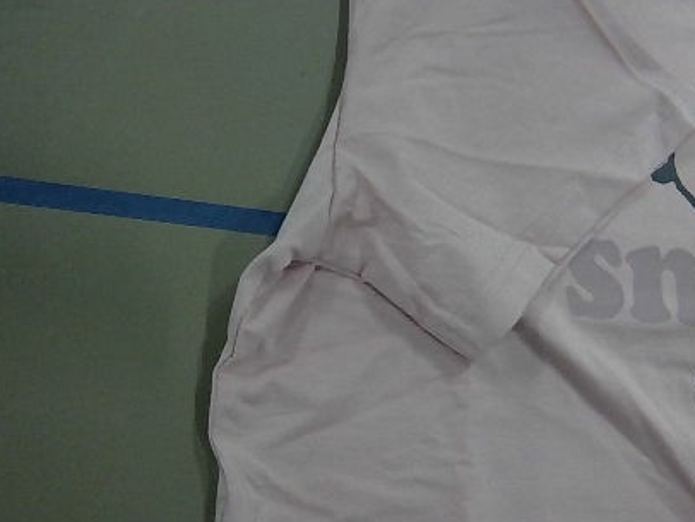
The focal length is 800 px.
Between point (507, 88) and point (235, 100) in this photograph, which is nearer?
point (235, 100)

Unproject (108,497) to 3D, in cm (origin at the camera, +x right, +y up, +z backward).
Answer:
(-8.5, -8.4, -28.0)

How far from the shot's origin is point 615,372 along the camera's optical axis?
1.088 feet

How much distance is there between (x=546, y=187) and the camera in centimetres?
34.5

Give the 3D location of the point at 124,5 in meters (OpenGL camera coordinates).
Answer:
(-0.091, 0.104, -0.322)

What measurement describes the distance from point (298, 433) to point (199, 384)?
0.04 m

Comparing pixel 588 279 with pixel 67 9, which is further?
pixel 588 279

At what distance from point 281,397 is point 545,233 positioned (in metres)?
0.13

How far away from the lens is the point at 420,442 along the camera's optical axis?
0.31 meters

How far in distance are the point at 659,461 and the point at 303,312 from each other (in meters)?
0.16

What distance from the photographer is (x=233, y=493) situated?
28.7cm

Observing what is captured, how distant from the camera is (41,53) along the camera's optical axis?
1.015 feet

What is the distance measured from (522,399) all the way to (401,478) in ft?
0.19

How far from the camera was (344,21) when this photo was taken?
0.34 meters

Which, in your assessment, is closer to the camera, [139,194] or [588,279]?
[139,194]

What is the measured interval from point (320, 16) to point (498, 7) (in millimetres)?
83

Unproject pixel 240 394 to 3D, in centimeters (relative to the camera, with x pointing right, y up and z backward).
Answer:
(-4.0, -5.0, -29.4)

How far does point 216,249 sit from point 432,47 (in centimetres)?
13.2

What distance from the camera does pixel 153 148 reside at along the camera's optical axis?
31.2cm

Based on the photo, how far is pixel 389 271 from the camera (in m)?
0.32

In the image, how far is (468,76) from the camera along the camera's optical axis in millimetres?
350
